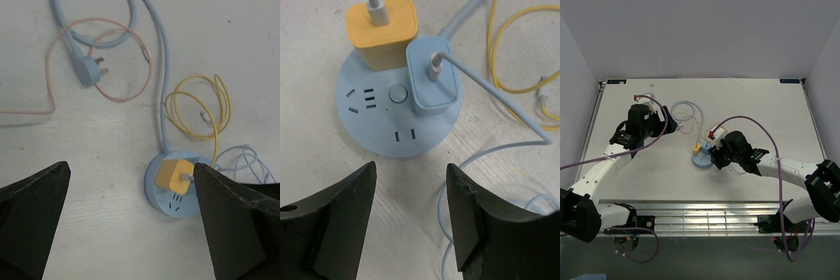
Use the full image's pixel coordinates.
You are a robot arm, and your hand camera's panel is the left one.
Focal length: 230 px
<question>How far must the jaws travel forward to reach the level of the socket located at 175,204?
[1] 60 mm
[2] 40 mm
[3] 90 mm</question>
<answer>1</answer>
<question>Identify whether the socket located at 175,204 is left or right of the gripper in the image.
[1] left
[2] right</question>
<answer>2</answer>
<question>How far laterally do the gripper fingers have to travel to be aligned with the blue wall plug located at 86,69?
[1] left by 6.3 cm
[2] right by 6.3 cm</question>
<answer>1</answer>
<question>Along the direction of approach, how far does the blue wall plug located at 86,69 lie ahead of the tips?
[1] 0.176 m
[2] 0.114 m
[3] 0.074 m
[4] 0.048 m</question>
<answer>1</answer>
